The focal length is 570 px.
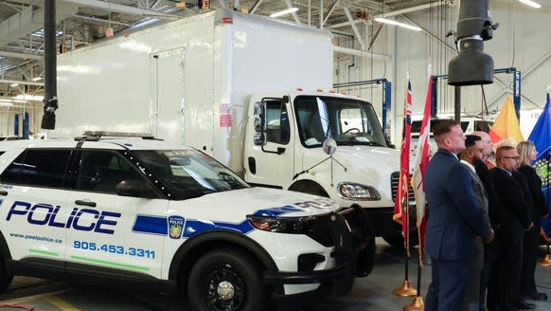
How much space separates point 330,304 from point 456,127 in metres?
2.51

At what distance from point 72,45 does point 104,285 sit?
826cm

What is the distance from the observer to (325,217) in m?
4.99

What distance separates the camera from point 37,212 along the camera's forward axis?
547 cm

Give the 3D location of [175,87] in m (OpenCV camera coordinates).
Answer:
(-1.50, -1.02, 8.66)

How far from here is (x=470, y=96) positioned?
74.1 feet

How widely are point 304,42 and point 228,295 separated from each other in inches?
199

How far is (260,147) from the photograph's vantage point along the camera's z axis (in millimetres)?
7901

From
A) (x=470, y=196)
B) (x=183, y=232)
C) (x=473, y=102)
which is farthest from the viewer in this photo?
(x=473, y=102)

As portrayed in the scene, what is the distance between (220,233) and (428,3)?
2059cm

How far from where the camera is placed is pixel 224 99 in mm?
7951

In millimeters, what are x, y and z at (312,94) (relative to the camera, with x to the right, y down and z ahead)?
(519, -844, 7941)

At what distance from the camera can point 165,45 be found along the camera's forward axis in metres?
8.84

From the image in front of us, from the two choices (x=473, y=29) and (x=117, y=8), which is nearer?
(x=473, y=29)

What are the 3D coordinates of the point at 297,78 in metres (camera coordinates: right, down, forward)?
(0.34, -1.18, 8.78)

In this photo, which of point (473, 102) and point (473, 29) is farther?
point (473, 102)

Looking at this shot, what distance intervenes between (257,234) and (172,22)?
5.04 m

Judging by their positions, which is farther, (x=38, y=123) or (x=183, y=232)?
(x=38, y=123)

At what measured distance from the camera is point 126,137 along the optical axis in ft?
20.2

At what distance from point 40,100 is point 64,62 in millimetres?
30079

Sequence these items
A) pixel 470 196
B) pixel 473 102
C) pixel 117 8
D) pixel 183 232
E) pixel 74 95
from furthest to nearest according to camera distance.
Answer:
pixel 473 102 → pixel 117 8 → pixel 74 95 → pixel 183 232 → pixel 470 196

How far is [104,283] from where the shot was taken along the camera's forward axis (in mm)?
5169

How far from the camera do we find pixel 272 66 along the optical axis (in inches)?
332
